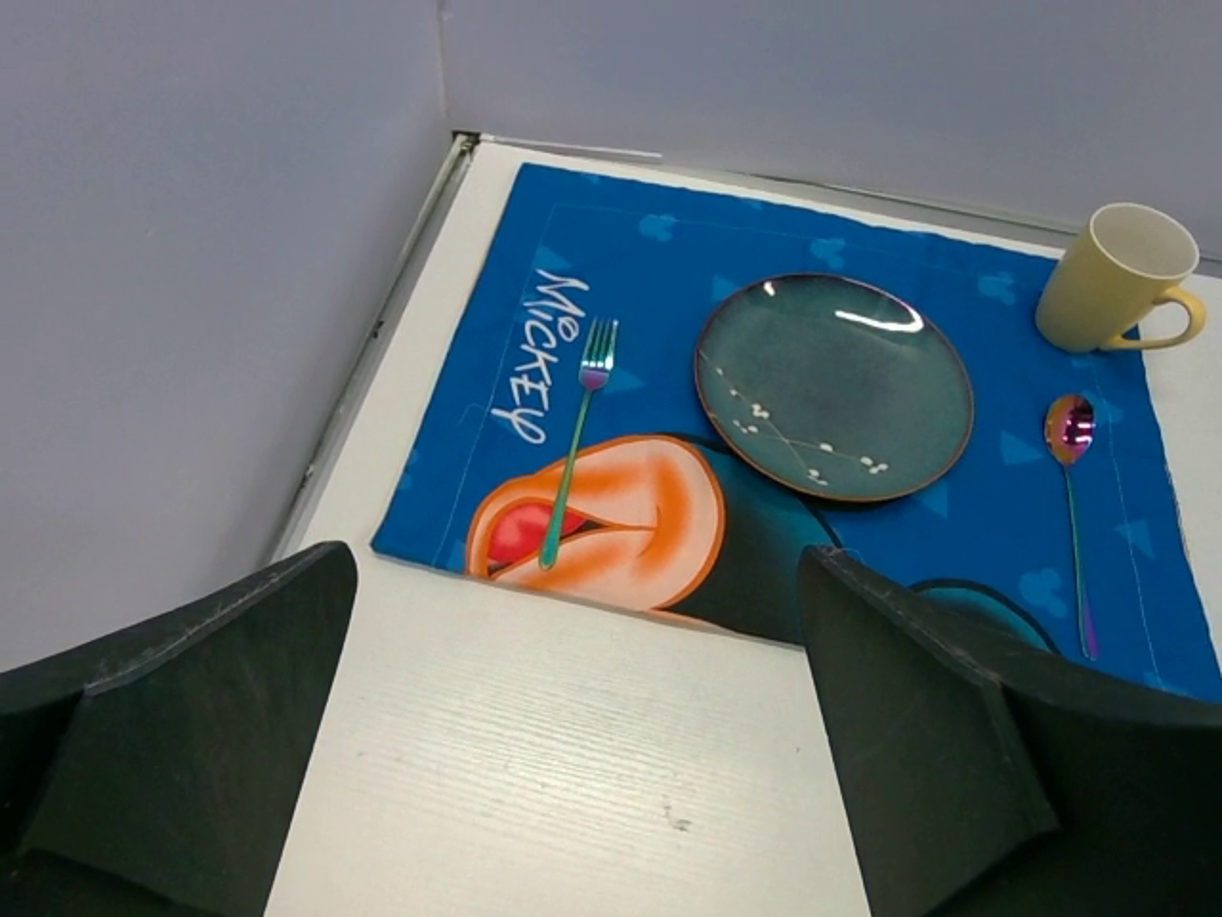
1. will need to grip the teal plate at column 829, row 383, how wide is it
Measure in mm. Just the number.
211
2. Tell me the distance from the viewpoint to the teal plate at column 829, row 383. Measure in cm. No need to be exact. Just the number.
59
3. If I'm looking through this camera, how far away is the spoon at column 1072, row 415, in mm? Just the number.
564
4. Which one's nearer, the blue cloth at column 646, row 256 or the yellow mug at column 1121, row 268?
yellow mug
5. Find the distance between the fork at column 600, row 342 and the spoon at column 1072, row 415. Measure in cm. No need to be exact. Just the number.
37
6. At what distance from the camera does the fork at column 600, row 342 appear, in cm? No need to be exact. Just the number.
60
